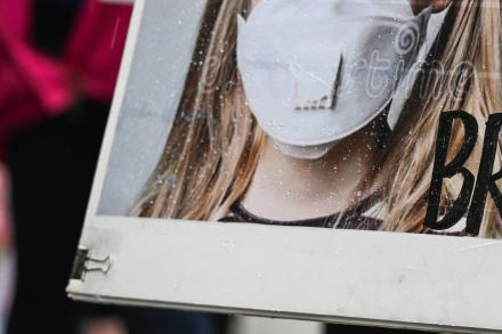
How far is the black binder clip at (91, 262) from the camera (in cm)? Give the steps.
Opposite edges: (73, 264), (112, 264)
Physical size ≈ 3.0 cm
Apparent size = 112 - 73 = 39 px
Focal length ≈ 7730 px
Distance from the camera = focal length * physical size / apparent size = 7730 * 3.0 / 39 = 594.6 cm
